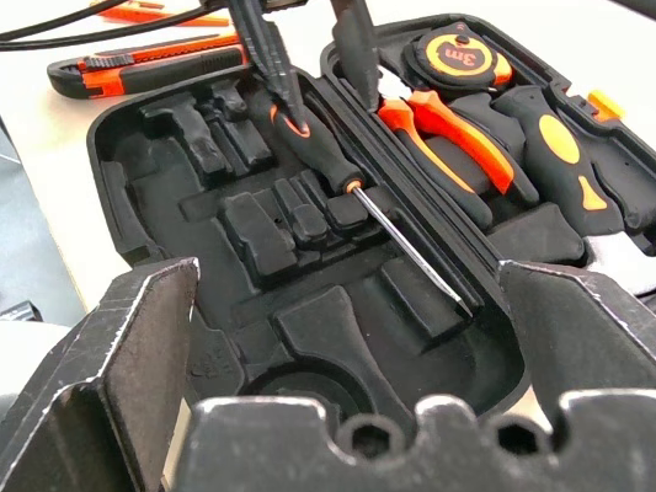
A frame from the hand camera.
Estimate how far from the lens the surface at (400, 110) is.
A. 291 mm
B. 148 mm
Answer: A
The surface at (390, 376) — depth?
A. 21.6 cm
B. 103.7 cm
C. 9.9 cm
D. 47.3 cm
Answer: A
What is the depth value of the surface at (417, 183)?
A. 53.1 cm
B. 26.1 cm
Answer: B
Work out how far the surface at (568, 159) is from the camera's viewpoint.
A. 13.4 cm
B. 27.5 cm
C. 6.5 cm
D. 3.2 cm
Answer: B
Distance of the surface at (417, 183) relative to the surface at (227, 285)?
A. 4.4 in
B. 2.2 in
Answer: A
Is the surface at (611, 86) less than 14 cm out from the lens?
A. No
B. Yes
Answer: A
